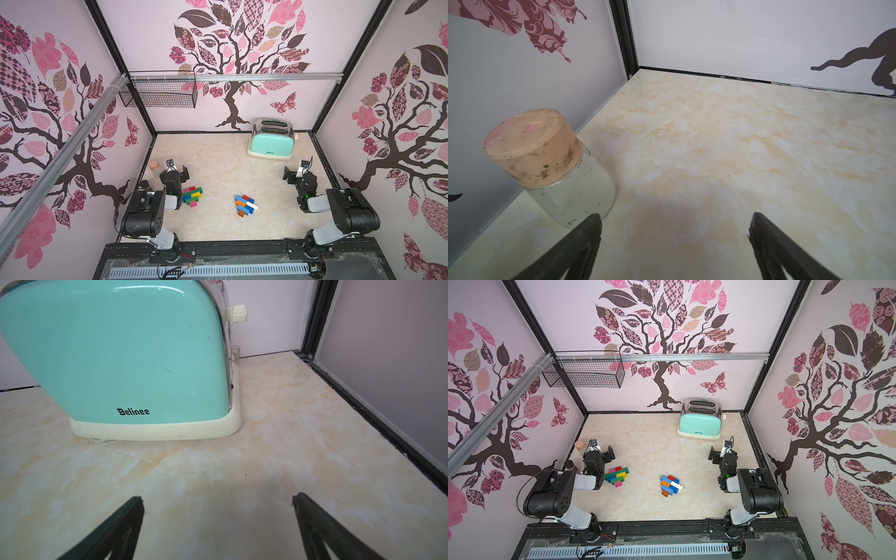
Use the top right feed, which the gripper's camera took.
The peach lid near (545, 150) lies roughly 0.10 m from the fingertips.
